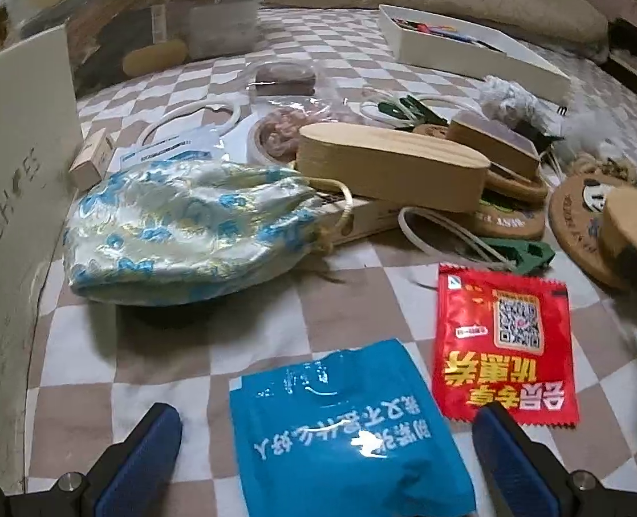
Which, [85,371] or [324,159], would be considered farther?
[324,159]

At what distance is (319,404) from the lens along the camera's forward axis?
0.095m

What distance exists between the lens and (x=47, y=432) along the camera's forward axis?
8.9 cm

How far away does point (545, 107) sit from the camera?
1.227ft

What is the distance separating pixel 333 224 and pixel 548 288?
0.099 metres

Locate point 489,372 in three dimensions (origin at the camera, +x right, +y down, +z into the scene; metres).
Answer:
(0.062, 0.040, 0.111)

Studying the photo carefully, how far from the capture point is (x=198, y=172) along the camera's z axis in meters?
0.132

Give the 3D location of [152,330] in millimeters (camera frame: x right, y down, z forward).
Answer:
(-64, 26, 123)

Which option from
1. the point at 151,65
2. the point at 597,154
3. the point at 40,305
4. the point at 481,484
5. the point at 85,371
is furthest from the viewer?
the point at 151,65

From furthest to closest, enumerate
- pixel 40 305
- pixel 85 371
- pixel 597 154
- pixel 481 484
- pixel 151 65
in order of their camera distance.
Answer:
pixel 151 65
pixel 597 154
pixel 40 305
pixel 85 371
pixel 481 484

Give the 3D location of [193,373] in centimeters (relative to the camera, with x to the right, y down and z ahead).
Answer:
(-4.4, 3.9, 11.2)

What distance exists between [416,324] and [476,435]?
0.164 feet

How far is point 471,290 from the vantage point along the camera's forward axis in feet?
0.435

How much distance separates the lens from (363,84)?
32.0cm

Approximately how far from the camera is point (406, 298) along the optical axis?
0.140m

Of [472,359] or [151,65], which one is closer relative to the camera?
[472,359]

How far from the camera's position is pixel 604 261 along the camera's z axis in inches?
5.88

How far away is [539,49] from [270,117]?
102.6cm

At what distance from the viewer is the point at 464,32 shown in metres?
0.594

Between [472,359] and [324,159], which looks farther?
[324,159]

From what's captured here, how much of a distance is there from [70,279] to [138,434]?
0.059m

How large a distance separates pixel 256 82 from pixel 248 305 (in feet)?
0.704

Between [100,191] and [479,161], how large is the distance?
0.167 m
